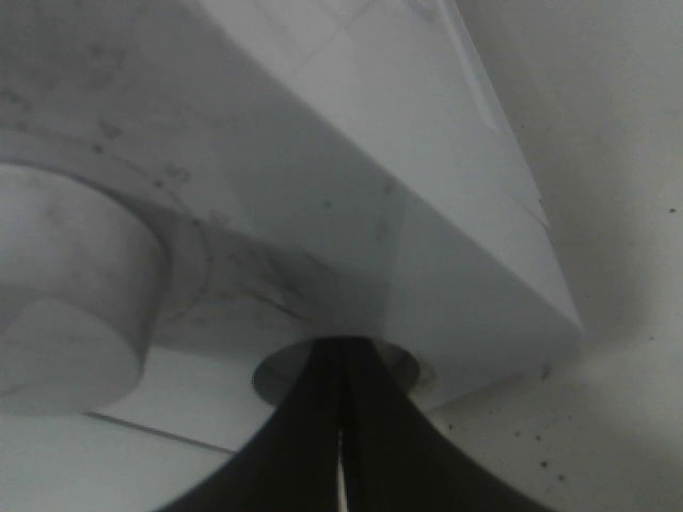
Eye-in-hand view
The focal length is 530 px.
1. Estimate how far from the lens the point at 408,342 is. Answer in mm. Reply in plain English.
The camera sees the point at 408,342 at a depth of 107 mm.
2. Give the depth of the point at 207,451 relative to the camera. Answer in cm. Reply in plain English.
The camera sees the point at 207,451 at a depth of 13.8 cm.
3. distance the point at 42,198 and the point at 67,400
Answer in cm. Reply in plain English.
The distance from the point at 42,198 to the point at 67,400 is 3.1 cm.
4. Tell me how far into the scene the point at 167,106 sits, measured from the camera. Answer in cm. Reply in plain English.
The range from the camera to the point at 167,106 is 6.3 cm.
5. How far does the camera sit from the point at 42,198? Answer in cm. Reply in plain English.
The point at 42,198 lies at roughly 6.6 cm from the camera.
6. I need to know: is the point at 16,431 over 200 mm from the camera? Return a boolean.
false
